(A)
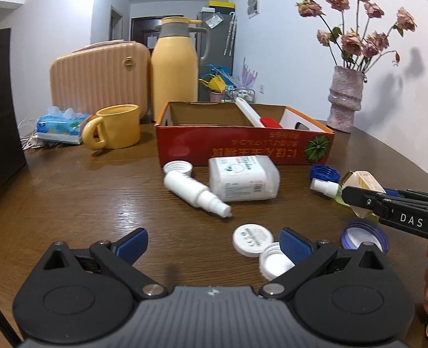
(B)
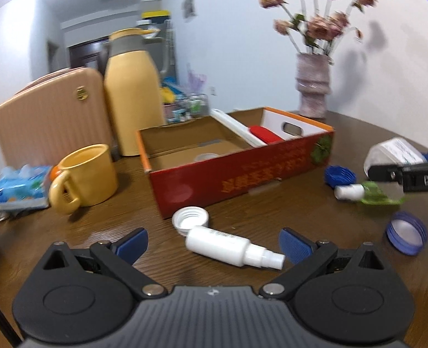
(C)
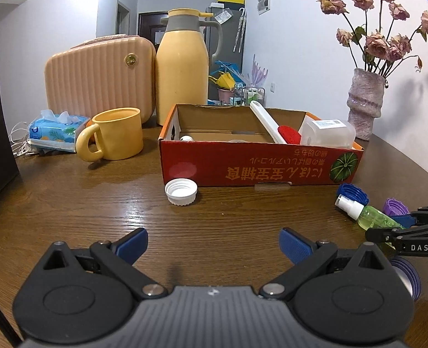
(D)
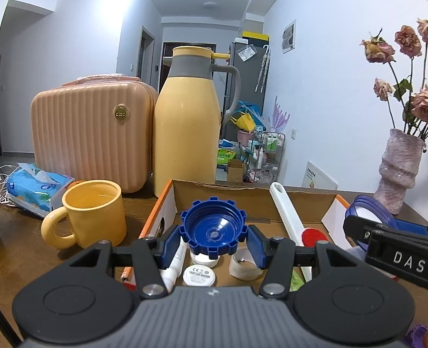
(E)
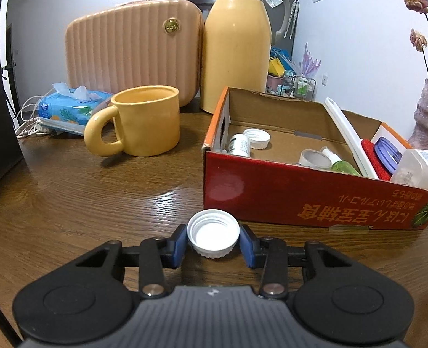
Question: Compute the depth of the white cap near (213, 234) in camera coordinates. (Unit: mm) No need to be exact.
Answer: Depth: 153 mm.

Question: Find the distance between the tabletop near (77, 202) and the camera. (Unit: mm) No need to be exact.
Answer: The tabletop near (77, 202) sits about 191 mm away.

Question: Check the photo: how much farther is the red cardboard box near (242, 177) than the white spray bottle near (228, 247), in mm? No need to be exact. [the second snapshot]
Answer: About 98 mm further away.

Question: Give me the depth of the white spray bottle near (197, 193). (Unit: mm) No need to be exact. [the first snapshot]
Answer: Close to 238 mm.

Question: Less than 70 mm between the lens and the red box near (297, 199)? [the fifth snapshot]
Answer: no

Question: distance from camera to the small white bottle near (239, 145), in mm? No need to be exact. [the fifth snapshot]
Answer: It's roughly 244 mm from the lens.

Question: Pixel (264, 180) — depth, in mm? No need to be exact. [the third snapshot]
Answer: Roughly 292 mm from the viewpoint.

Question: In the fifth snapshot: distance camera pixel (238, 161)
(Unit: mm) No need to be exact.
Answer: I'd estimate 147 mm.

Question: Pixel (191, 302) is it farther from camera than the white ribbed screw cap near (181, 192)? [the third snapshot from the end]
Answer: no

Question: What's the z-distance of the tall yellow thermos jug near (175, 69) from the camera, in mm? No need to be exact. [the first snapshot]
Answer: Approximately 496 mm.

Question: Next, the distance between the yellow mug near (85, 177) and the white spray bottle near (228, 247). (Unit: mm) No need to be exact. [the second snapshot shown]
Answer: Around 240 mm.

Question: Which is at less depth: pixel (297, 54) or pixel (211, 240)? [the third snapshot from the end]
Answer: I'd say pixel (211, 240).

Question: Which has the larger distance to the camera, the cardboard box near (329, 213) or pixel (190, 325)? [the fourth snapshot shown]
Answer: The cardboard box near (329, 213) is deeper.

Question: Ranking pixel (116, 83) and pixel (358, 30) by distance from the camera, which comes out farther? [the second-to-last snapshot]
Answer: Pixel (358, 30).

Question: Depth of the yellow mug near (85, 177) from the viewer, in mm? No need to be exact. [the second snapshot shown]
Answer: Approximately 275 mm.

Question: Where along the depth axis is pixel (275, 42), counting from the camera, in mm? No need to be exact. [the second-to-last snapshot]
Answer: 2219 mm, roughly.

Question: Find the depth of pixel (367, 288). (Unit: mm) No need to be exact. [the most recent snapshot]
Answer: 48 mm, roughly.

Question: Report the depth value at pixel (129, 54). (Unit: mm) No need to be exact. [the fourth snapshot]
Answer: Depth: 2421 mm.

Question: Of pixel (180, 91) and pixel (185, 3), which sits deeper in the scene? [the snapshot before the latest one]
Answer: pixel (185, 3)

